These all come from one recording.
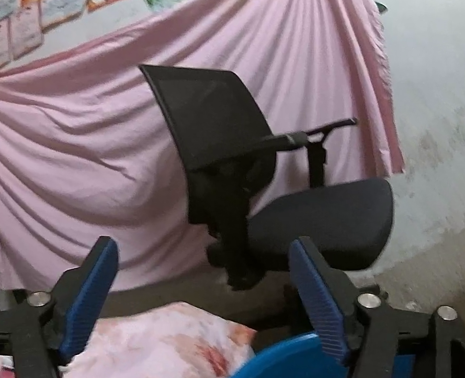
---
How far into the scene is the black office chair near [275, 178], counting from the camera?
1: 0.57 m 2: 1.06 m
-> 2: 1.06 m
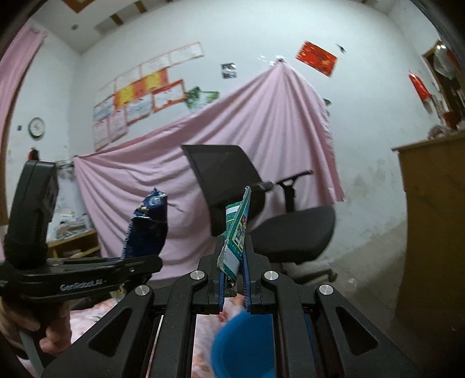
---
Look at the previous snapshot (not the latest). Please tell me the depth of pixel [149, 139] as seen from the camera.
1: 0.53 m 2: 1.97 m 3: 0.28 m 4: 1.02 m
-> 4: 1.02 m
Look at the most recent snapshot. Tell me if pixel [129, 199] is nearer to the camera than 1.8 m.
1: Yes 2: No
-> 1: Yes
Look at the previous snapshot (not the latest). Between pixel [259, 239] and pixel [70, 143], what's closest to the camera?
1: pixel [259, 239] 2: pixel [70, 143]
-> 1: pixel [259, 239]
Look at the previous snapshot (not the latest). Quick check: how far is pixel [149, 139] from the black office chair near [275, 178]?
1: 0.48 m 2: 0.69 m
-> 1: 0.48 m
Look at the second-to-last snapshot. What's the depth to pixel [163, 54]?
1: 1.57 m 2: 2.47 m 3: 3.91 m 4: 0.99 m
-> 4: 0.99 m
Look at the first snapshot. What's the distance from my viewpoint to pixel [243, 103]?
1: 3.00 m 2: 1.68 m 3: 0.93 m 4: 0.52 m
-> 3: 0.93 m
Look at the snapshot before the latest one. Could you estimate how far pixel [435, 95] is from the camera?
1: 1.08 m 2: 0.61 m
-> 1: 1.08 m
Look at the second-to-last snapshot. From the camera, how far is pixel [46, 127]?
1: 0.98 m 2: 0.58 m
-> 1: 0.98 m
